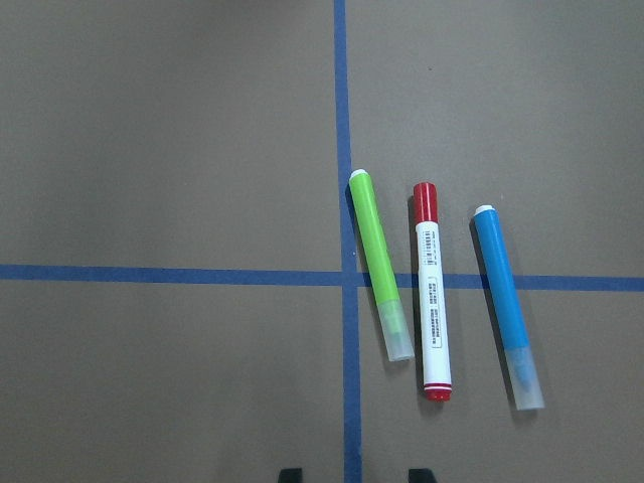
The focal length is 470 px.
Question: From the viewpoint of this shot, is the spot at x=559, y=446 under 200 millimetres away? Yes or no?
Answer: no

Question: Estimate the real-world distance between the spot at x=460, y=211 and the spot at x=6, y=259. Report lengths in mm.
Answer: around 303 millimetres

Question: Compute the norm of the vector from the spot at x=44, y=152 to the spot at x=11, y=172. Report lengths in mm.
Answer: around 26 millimetres

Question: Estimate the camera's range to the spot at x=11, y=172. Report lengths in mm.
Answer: around 326 millimetres

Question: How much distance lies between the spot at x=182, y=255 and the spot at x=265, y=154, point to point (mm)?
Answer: around 95 millimetres

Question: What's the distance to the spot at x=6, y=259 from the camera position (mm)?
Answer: around 299 millimetres

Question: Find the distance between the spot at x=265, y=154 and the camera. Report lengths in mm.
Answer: around 342 millimetres

